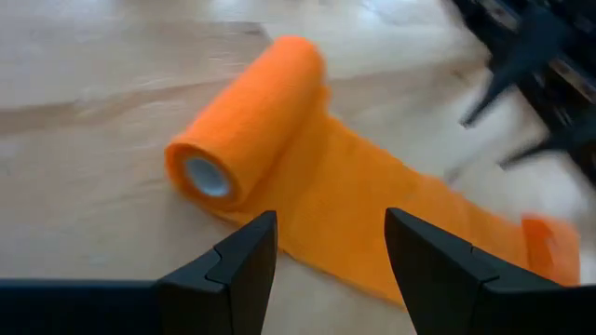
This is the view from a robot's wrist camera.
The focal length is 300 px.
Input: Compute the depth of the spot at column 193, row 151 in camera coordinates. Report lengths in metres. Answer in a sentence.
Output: The distance from the camera to the spot at column 193, row 151 is 0.114 m.
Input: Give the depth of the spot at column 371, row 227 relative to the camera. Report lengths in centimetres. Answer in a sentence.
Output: The spot at column 371, row 227 appears at a camera distance of 18.0 cm.
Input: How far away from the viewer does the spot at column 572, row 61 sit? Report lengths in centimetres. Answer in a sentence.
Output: The camera sees the spot at column 572, row 61 at a depth of 19.9 cm.
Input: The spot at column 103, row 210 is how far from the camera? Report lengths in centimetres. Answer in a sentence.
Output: Along the camera's viewing axis, the spot at column 103, row 210 is 11.4 cm out.
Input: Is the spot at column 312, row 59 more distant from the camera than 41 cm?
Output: No
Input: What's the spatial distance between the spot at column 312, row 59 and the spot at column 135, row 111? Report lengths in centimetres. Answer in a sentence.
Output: Taking depth into account, the spot at column 312, row 59 and the spot at column 135, row 111 are 9.6 cm apart.
